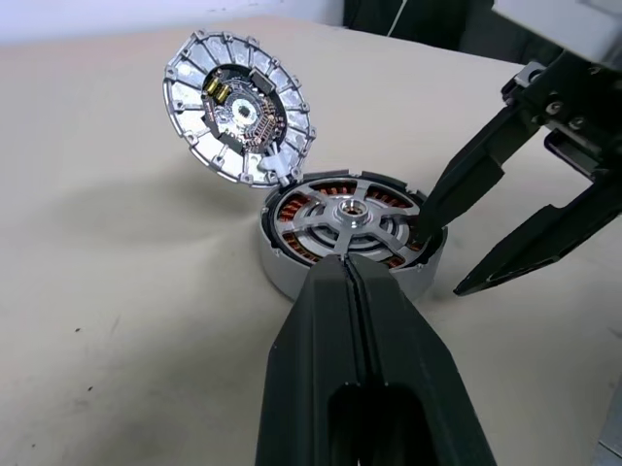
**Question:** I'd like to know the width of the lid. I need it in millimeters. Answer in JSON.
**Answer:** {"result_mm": 84}

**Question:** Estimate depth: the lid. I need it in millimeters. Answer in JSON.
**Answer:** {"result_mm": 205}

